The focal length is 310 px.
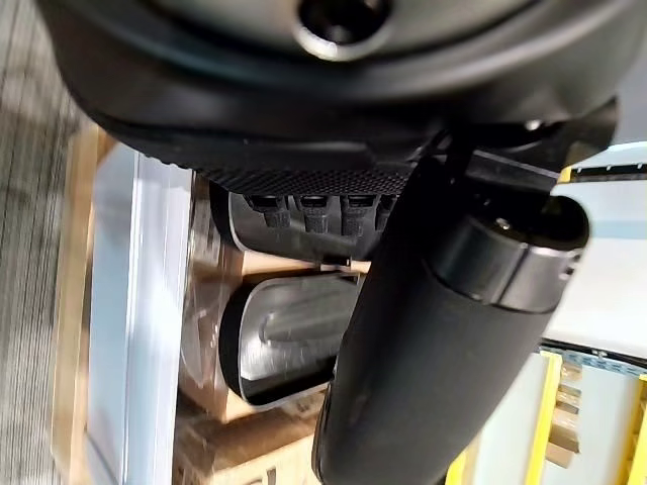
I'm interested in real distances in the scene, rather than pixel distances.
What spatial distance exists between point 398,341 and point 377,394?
0.015 m

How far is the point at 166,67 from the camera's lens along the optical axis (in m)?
0.046

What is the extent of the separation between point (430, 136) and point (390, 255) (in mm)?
25

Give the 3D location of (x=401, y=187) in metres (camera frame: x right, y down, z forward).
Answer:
(0.019, -0.020, 0.092)

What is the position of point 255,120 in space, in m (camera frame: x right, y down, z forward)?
(-0.015, -0.023, 0.054)

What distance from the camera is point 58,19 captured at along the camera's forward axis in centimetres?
4.2

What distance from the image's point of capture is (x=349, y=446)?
7.9 cm

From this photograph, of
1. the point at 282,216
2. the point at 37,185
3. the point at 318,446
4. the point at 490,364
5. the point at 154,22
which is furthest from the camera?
the point at 37,185

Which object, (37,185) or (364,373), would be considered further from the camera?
(37,185)

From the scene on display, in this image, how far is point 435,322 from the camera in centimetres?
6.1

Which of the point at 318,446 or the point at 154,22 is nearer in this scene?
the point at 154,22

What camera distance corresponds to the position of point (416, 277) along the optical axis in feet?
0.199

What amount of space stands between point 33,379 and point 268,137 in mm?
688

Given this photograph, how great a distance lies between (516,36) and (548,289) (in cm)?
4.2

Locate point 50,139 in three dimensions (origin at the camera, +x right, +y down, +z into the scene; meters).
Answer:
(-0.447, -0.175, 0.466)

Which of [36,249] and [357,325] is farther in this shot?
[36,249]

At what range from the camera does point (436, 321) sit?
61 mm

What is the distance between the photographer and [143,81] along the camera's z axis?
4.8 cm

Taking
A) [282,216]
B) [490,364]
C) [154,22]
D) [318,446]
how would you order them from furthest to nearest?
[282,216] → [318,446] → [490,364] → [154,22]

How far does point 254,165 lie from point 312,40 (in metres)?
0.032

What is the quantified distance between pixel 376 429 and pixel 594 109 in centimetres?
7.7

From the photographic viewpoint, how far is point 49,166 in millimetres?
471

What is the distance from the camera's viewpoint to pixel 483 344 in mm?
61
